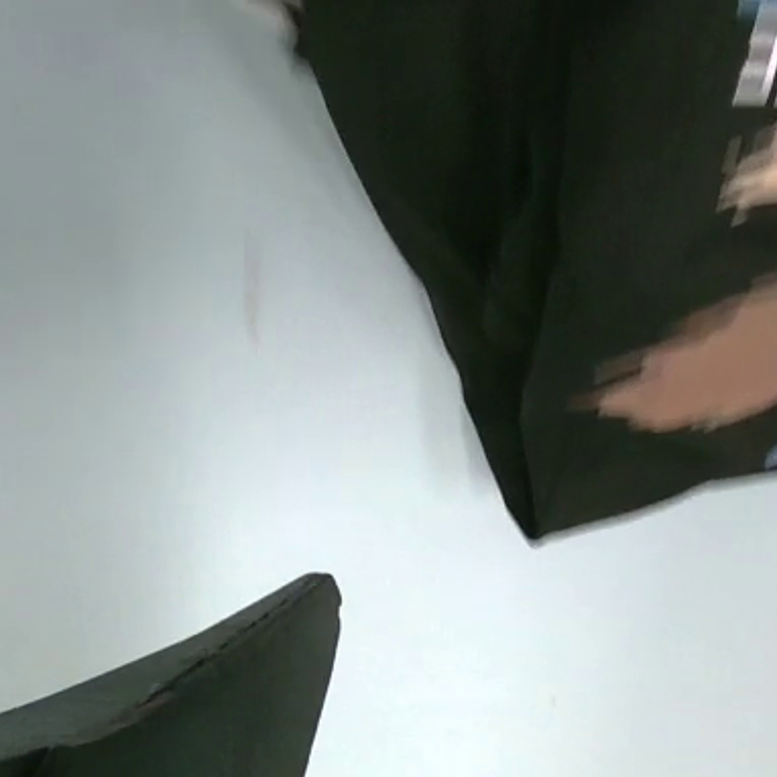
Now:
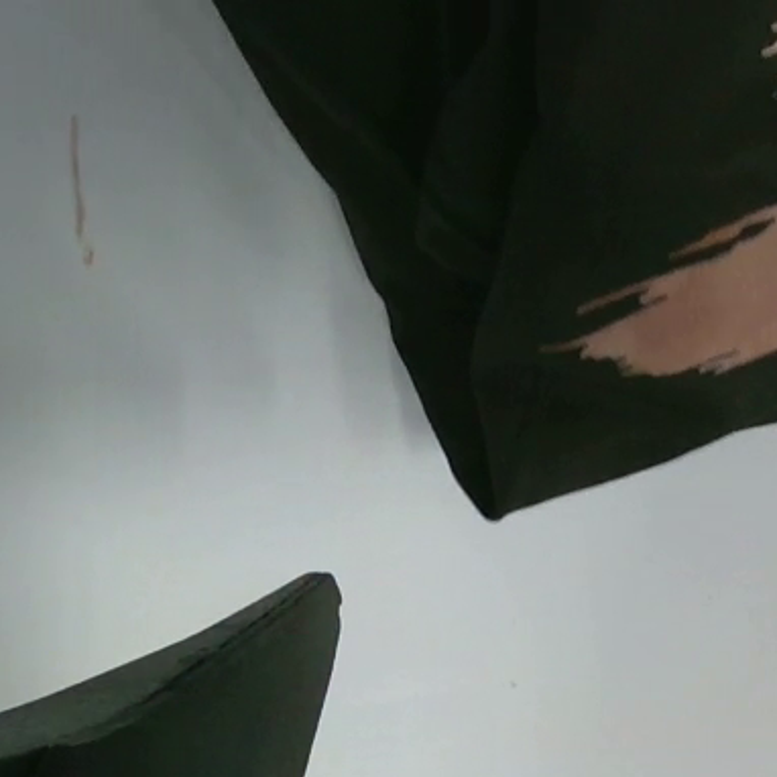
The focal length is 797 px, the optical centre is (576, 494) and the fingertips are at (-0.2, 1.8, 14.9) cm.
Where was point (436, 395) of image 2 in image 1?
[493, 442]
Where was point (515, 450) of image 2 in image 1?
[553, 485]
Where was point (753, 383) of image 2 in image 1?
[737, 439]
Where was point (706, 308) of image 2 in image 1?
[693, 377]
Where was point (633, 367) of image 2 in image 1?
[639, 424]
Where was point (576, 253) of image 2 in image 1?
[592, 338]
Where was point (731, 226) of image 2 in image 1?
[707, 312]
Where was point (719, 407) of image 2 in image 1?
[711, 457]
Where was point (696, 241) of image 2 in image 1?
[680, 324]
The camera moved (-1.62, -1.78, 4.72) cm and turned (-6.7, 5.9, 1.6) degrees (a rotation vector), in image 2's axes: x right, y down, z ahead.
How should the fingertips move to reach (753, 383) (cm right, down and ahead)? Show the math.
In image 1: (737, 439)
Lens distortion: small
Corrected for the turn = (737, 439) rotated by (6.7, -5.9, -1.6) degrees = (652, 342)
Disparity in x = 652 - 753 = -101 px
Pixels from centre = 652 - 576 = 76 px
Depth = (focal length · move right - pixels from centre · move ahead) / disparity = (797 · (-1.62) - 76 · 4.72) / (-101) = (-1291.14 - 358.72) / (-101) = -1649.86 / (-101) = 16.3 cm
Right of the camera = (x - centre x) · depth / focal length = (753 - 576) · 16.3 / 797 = 3.6 cm
Down from the camera = (y - centre y) · depth / focal length = (383 - 494) · 16.3 / 797 = -2.3 cm
From the fingertips = (right, down, depth) - fingertips = (3.6, -2.3, 16.3) - (-0.2, 1.8, 14.9) = (3.8, -4.1, 1.4) cm
Would the fingertips close on that exact spot? no
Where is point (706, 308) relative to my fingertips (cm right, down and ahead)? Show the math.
In image 1: (693, 377)
Lens distortion: small
Corrected for the turn = (693, 377) rotated by (6.7, -5.9, -1.6) degrees = (607, 279)
Disparity in x = 607 - 706 = -99 px
Pixels from centre = 607 - 576 = 31 px
Depth = (focal length · move right - pixels from centre · move ahead) / disparity = (797 · (-1.62) - 31 · 4.72) / (-99) = (-1291.14 - 146.32) / (-99) = -1437.46 / (-99) = 14.5 cm
Right of the camera = (x - centre x) · depth / focal length = (706 - 576) · 14.5 / 797 = 2.4 cm
Down from the camera = (y - centre y) · depth / focal length = (308 - 494) · 14.5 / 797 = -3.4 cm
From the fingertips = (right, down, depth) - fingertips = (2.4, -3.4, 14.5) - (-0.2, 1.8, 14.9) = (2.6, -5.2, -0.4) cm
Would the fingertips close on that exact spot? no
